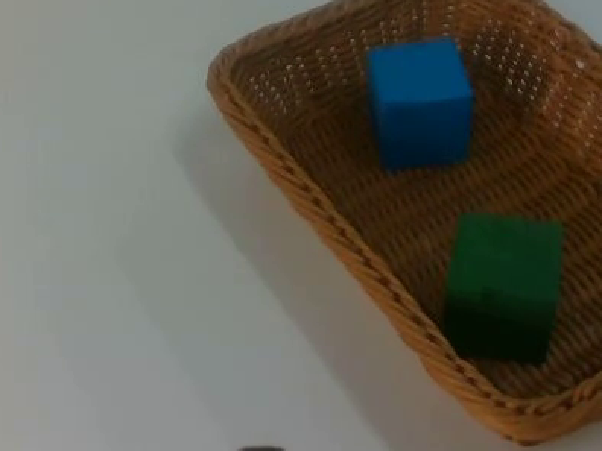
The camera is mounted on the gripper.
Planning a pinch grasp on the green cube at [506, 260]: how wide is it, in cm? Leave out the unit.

4.9

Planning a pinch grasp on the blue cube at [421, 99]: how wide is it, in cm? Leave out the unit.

5.3

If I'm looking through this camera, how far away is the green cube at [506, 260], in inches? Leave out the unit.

16.7

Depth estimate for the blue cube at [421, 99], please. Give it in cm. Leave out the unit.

49.8

